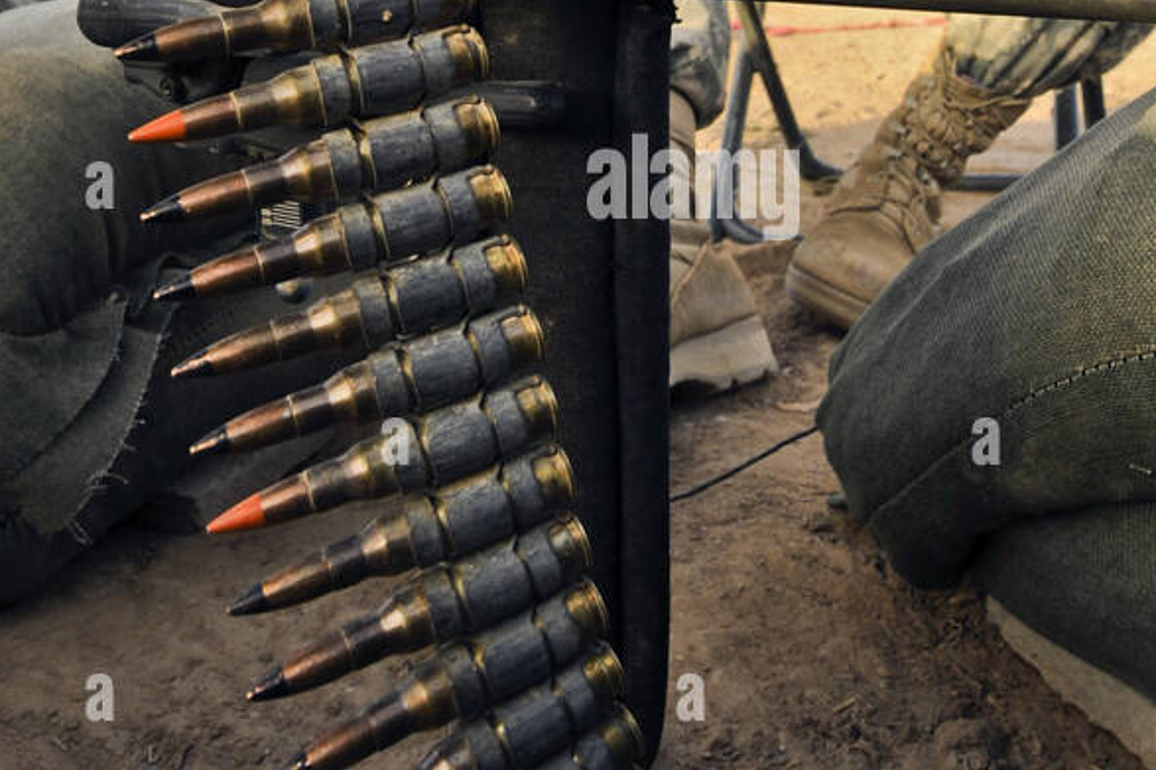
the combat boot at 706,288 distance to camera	1800 mm
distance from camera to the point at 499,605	809 mm
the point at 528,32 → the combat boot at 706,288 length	866 mm
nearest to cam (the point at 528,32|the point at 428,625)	the point at 428,625
